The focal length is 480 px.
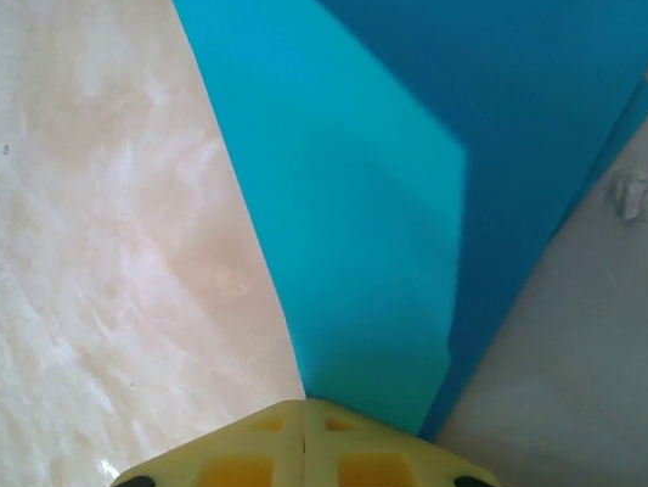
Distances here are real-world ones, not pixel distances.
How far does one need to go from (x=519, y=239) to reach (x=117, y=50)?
103mm

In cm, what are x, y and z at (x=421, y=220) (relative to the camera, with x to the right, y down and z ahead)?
(1.5, -0.3, 7.5)

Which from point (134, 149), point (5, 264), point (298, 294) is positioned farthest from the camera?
point (5, 264)

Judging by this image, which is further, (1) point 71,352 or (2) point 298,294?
(1) point 71,352

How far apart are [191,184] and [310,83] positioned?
0.038 m

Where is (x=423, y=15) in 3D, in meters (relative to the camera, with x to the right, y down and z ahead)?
(0.015, -0.033, 0.070)

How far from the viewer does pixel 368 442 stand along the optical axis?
7.3 cm

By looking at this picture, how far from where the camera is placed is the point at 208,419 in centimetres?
11.2

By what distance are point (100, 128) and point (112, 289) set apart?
43 mm

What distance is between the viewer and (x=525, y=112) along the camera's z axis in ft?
0.210

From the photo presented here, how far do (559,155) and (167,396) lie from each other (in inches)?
4.12

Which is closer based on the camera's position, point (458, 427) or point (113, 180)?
point (458, 427)

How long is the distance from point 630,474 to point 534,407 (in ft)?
0.044

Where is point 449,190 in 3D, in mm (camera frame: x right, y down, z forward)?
(18, -8, 71)

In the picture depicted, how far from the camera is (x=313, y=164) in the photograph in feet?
0.281

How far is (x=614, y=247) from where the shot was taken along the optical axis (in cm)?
6.2

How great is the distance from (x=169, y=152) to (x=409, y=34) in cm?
6.1

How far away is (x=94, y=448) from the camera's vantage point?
0.147m

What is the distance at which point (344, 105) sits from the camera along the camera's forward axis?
8.0cm

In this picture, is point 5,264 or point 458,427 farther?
point 5,264

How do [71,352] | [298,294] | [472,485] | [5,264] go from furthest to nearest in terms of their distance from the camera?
[5,264] → [71,352] → [298,294] → [472,485]

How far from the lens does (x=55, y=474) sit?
0.543 ft

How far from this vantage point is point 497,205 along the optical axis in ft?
0.222
